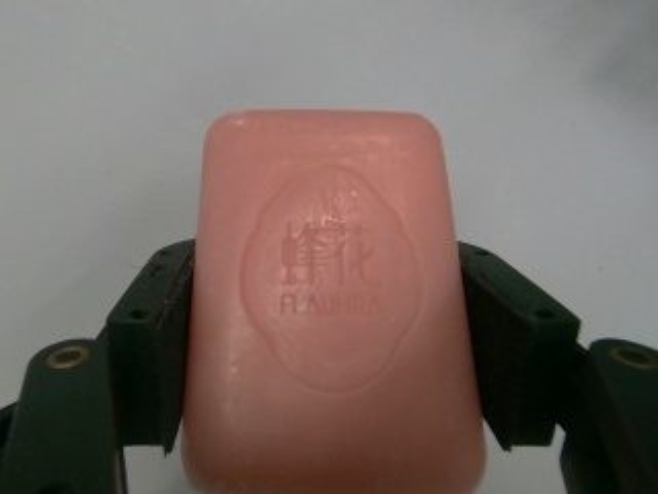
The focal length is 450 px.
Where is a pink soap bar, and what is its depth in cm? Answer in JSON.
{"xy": [334, 408], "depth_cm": 6.7}
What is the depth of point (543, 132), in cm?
16.8
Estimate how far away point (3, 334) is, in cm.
13.8
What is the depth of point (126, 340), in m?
0.065
